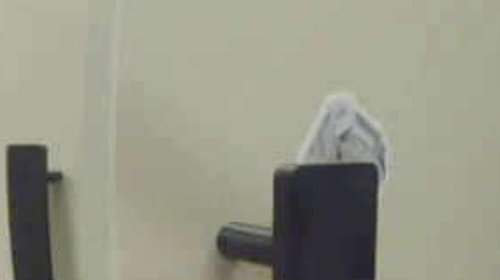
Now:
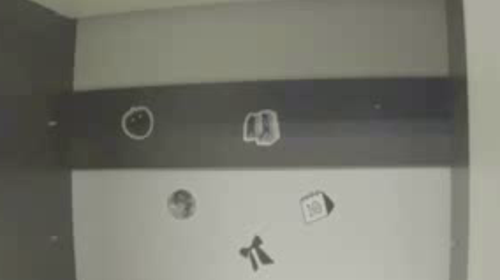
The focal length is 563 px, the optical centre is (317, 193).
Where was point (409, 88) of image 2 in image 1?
hidden
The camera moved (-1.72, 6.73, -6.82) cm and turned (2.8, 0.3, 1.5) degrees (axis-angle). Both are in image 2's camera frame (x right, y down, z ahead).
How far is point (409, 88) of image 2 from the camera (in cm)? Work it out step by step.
In image 1: hidden, so can't triangulate
Estimated depth: about 70.4 cm
